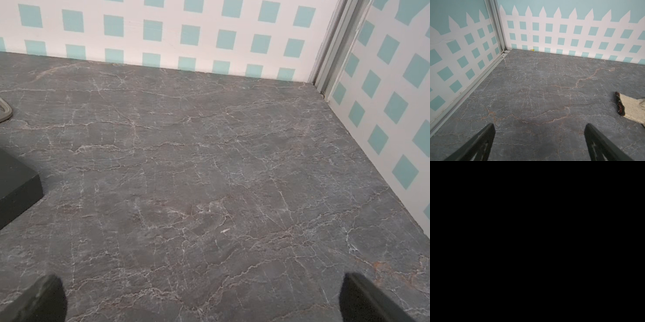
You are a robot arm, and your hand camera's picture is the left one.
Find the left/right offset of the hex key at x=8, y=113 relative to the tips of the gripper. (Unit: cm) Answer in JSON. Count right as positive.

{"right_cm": -20.1}

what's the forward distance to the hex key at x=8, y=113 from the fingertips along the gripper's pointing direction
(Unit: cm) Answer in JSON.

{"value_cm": 22.4}

